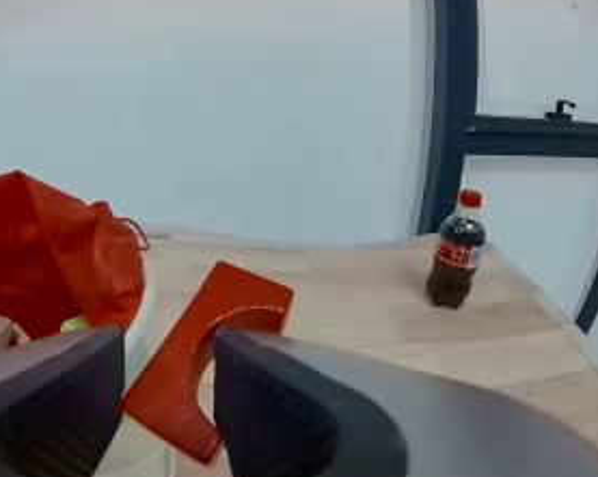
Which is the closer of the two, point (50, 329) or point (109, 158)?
point (50, 329)

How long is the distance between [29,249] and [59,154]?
915mm

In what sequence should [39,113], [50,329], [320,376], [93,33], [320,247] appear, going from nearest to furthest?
[320,376] → [50,329] → [320,247] → [93,33] → [39,113]

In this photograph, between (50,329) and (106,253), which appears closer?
(106,253)

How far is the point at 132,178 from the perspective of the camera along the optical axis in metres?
0.913

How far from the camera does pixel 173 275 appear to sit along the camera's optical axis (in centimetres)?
49.9

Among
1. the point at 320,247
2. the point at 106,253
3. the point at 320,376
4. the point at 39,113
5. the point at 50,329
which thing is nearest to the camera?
the point at 320,376

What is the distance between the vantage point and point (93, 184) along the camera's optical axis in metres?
0.906

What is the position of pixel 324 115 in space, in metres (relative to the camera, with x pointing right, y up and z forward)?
(0.086, 0.337, 0.908)

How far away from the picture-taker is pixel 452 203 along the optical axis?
0.982 metres

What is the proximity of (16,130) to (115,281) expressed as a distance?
1.120 m

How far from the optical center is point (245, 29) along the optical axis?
30.29 inches

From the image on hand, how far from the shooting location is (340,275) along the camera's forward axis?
21.79 inches

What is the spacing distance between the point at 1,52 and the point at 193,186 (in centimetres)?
83.0

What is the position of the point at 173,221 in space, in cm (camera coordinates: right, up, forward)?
(-39.2, 4.7, 99.5)

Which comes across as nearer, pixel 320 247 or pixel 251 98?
pixel 320 247

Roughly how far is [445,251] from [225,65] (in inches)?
27.83

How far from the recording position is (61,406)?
63 mm

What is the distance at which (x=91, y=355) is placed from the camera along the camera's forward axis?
0.264ft

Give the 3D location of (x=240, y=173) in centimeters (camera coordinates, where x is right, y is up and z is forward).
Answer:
(-16.6, 18.9, 95.2)

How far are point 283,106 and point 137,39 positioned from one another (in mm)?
471

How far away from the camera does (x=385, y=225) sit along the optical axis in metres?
1.087

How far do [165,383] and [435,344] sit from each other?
39.6 centimetres
